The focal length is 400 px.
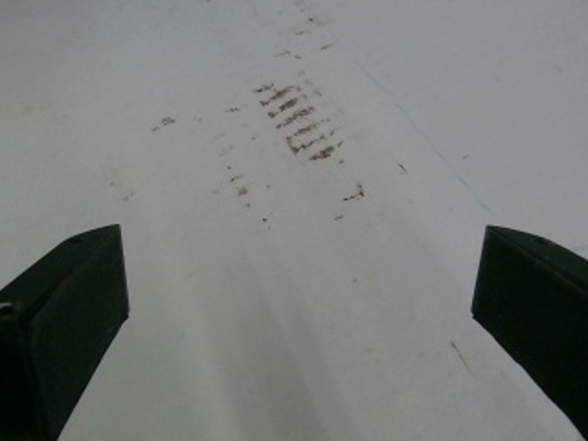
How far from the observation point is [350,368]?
19.0 cm

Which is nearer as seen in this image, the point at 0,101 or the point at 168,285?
the point at 168,285

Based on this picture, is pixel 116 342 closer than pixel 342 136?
Yes

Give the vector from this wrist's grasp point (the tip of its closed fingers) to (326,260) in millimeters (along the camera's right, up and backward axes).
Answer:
(17, -14, -102)

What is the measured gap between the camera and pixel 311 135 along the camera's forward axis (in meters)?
0.252

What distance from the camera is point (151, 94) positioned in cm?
26.6

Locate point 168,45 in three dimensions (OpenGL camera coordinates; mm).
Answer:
(-93, 130, -288)

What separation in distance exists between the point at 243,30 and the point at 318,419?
26.4 cm

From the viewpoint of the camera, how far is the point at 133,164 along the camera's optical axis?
0.240m

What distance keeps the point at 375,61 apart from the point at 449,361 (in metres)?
0.199

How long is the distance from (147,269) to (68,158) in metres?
0.096

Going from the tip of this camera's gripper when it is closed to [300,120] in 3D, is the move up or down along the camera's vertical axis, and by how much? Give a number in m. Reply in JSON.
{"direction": "up", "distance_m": 0.071}

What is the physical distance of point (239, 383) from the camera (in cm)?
18.5

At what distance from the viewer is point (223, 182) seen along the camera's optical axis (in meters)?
0.235

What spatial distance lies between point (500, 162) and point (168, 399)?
8.85 inches

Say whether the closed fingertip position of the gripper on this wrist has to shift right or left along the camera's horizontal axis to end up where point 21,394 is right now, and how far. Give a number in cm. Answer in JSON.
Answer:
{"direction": "left", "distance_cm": 4.2}

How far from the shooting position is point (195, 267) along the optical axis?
0.691ft

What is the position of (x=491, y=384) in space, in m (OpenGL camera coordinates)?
(0.090, -0.075, -0.189)

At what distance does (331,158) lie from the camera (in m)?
0.244

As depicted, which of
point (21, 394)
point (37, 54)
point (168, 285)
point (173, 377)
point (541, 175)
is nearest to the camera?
point (21, 394)

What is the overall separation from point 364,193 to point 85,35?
0.244 meters

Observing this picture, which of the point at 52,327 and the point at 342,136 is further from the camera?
the point at 342,136

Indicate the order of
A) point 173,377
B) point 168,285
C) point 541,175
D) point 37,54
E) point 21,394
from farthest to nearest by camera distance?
point 37,54
point 541,175
point 168,285
point 173,377
point 21,394

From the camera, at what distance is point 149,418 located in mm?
177

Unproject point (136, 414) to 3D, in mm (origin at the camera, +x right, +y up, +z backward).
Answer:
(-72, -89, -177)

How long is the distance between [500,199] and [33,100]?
1.006 feet

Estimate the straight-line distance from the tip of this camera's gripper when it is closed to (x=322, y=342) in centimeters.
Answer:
9.9
